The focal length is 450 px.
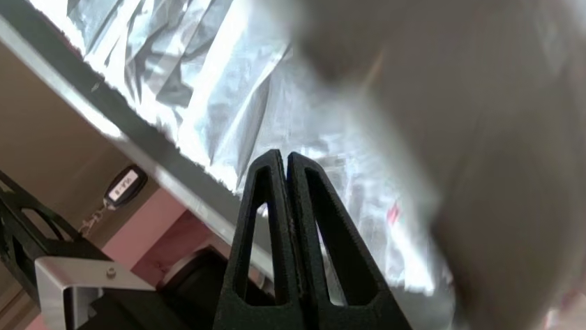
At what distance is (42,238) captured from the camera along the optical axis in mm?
477

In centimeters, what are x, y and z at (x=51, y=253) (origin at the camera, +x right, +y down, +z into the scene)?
(-26.4, 9.7, 46.5)

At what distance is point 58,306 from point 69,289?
0.120 feet

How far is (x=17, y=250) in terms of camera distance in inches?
20.42

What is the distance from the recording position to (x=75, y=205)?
109.2cm

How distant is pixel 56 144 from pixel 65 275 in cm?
80.0

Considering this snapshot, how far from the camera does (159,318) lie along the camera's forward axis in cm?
44.1

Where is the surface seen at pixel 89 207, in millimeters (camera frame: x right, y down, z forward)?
(-513, 107, 1089)

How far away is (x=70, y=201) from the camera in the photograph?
3.593ft

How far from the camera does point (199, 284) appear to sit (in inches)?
19.76

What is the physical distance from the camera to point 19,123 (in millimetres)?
1102

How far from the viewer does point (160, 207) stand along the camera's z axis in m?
1.145

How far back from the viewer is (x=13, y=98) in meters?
1.096

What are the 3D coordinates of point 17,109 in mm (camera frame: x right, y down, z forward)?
(-710, -143, 1100)
